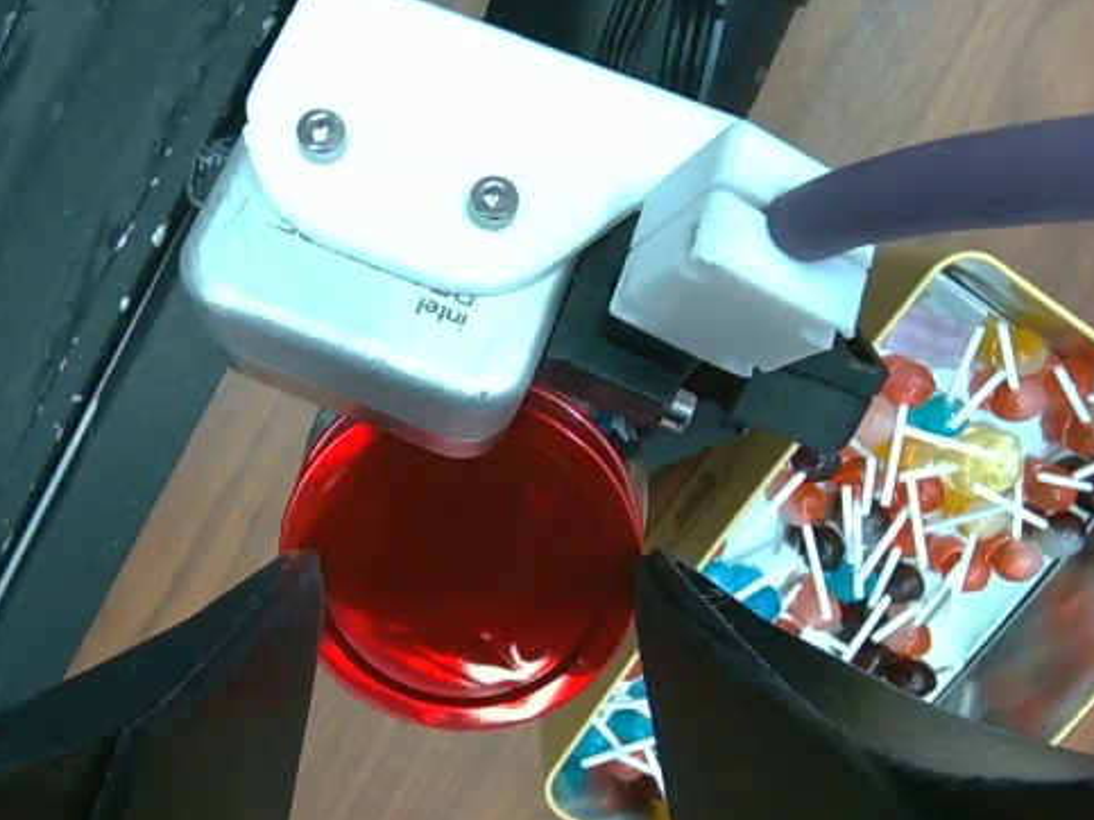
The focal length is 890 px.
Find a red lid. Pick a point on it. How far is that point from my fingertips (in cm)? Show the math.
Where the fingertips would meet: pixel (471, 567), depth: about 14.9 cm
Red lid: pixel (479, 571), depth: about 14.9 cm
Ahead = object depth - fingertip depth = 14.9 - 14.9 = 0.0 cm
Right of the fingertips: about 0.1 cm
Down from the fingertips: about 0.1 cm
Distance = sqrt(ahead^2 + right^2 + down^2) = sqrt(0.0^2 + 0.1^2 + 0.1^2) = 0.1 cm
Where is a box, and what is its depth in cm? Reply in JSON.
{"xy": [1029, 648], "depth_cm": 28.0}
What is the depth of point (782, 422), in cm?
15.5
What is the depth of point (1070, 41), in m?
0.246
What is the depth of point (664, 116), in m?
0.101
